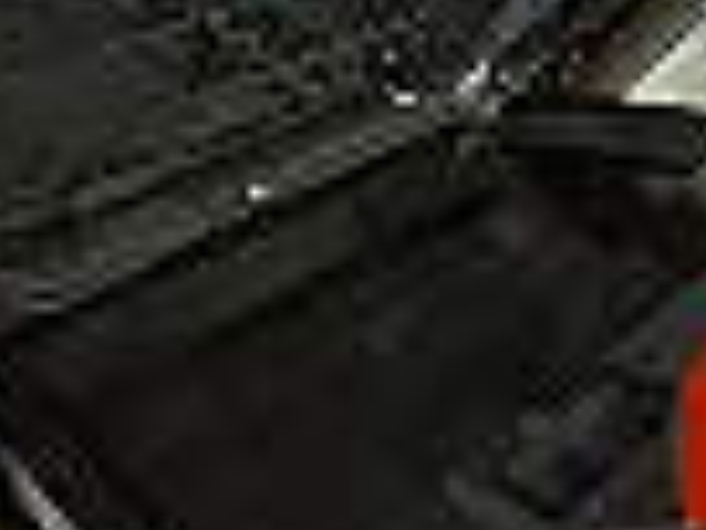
Pixel [410, 109] sits 85.4 cm from the camera.
Looking at pixel [462, 316] and pixel [472, 150], the camera sits closer to pixel [462, 316].
Pixel [524, 77] appears at a camera distance of 87.2 cm.
